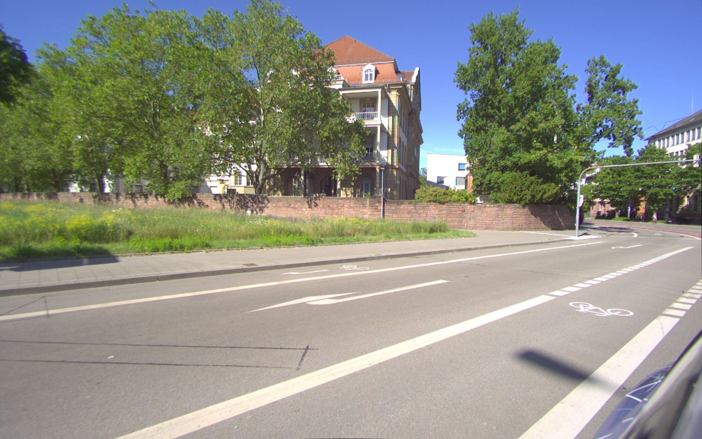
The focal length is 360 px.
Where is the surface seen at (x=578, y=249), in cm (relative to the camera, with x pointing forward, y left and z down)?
(1682, -1077, 151)

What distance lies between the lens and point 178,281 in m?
7.87

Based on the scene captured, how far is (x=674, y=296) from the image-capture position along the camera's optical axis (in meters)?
6.94

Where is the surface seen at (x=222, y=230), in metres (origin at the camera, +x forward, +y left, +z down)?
(14.38, 4.90, 0.57)

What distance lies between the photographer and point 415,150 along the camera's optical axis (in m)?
56.9

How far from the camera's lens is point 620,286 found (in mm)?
7974

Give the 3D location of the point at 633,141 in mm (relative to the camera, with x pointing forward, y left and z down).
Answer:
(30333, -23998, -5967)

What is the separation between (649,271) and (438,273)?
6.28 meters

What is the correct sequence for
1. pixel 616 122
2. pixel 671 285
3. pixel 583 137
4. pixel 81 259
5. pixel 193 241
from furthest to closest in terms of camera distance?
pixel 583 137 > pixel 616 122 > pixel 193 241 > pixel 81 259 > pixel 671 285

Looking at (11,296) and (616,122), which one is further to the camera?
(616,122)

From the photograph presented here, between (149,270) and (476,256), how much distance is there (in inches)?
412

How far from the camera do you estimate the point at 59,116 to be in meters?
30.9

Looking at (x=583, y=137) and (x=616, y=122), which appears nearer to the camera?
(x=616, y=122)

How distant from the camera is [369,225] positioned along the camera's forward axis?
19146 millimetres

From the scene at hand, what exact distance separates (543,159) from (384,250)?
23.7 m

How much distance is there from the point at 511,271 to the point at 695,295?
360 cm

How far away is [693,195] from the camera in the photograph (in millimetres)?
72946

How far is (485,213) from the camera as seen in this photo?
3081 centimetres

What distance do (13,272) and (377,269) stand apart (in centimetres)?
824

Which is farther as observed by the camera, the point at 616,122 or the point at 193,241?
the point at 616,122

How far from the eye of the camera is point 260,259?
10.4m

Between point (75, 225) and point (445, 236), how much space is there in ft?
53.3

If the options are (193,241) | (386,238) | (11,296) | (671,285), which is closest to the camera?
(11,296)
